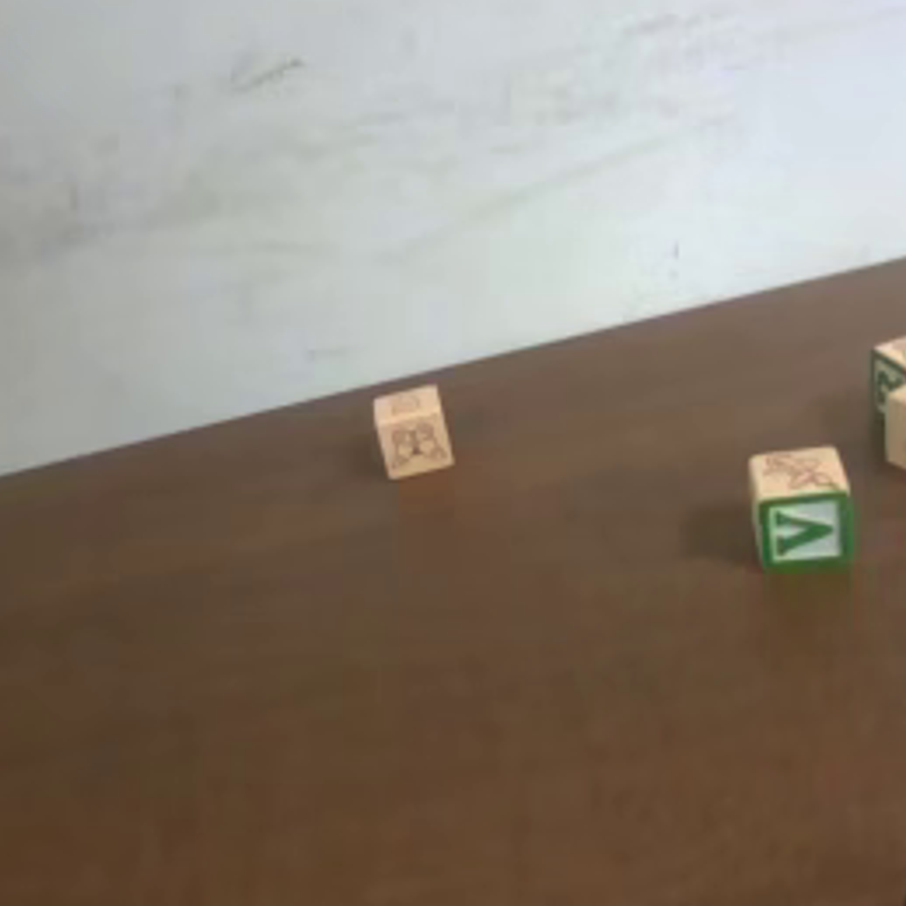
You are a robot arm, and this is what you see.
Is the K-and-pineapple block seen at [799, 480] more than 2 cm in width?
Yep

